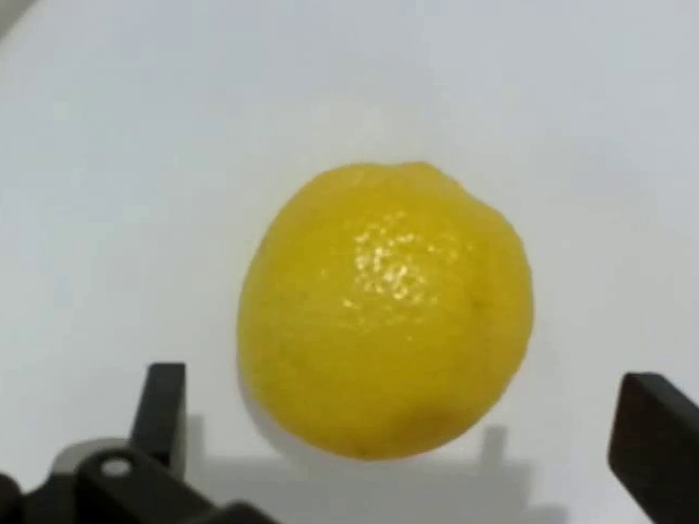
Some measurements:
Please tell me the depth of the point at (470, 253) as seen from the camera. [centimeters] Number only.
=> 17.5
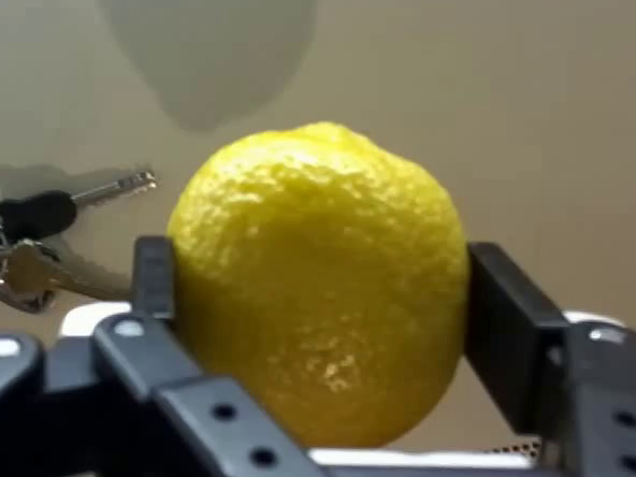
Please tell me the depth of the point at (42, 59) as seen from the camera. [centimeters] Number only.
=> 26.3
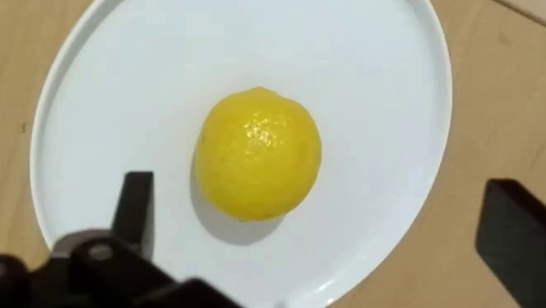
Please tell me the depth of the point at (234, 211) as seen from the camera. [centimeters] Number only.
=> 32.7
